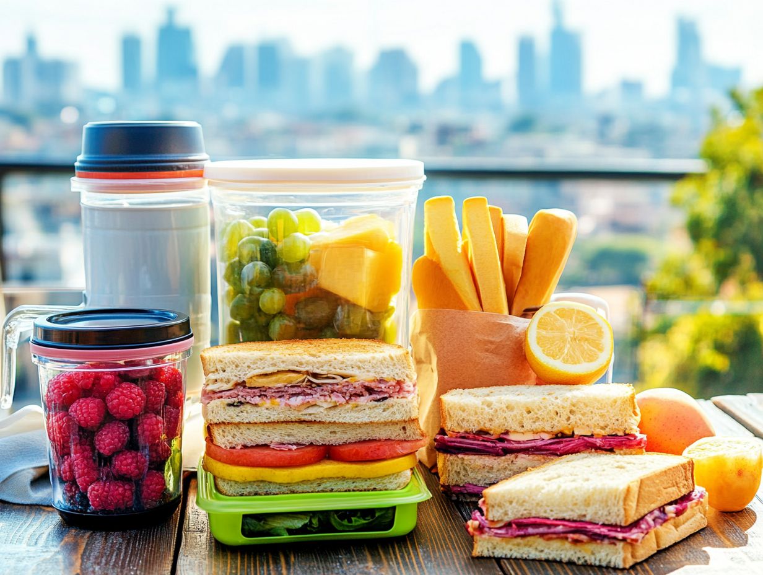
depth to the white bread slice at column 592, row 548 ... 68.7 centimeters
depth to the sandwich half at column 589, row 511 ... 68.9 centimeters
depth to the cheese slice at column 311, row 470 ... 71.0 centimeters
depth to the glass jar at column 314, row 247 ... 80.2 centimeters
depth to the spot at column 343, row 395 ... 71.8 centimeters
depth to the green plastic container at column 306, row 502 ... 70.0 centimeters
